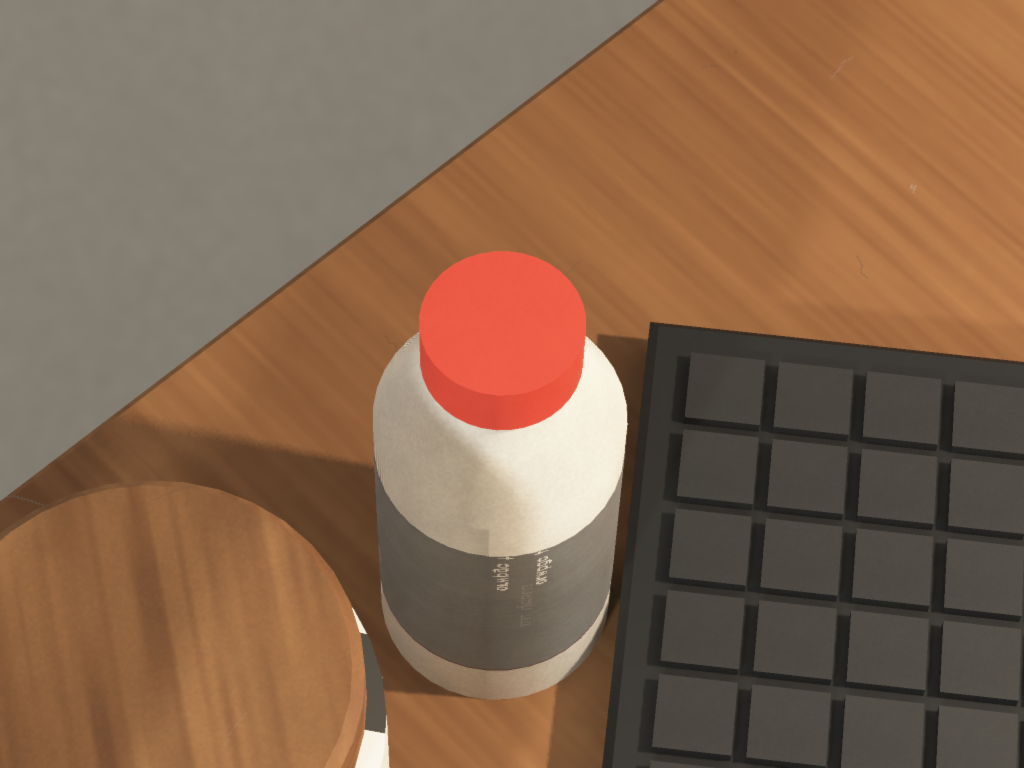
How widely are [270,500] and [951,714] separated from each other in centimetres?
15.2

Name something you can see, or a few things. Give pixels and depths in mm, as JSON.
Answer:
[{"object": "bottle", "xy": [498, 480], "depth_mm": 554}]

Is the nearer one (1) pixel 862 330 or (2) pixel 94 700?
(2) pixel 94 700

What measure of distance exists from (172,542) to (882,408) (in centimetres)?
20.1

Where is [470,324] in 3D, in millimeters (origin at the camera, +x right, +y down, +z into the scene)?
(-7, -11, 542)

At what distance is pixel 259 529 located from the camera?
1.640 feet

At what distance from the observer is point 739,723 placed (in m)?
0.613

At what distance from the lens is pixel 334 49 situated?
1.561 meters

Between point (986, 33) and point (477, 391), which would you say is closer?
point (477, 391)

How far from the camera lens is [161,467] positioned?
65.5 cm

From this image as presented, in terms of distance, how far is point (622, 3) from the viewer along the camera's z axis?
5.178 feet

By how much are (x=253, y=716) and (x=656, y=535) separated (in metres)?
0.167

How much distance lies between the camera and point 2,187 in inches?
59.69

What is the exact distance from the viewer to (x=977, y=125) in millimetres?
702

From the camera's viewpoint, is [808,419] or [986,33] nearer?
[808,419]

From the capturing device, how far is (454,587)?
0.586m

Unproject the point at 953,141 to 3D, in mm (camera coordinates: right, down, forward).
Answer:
(102, -56, 700)
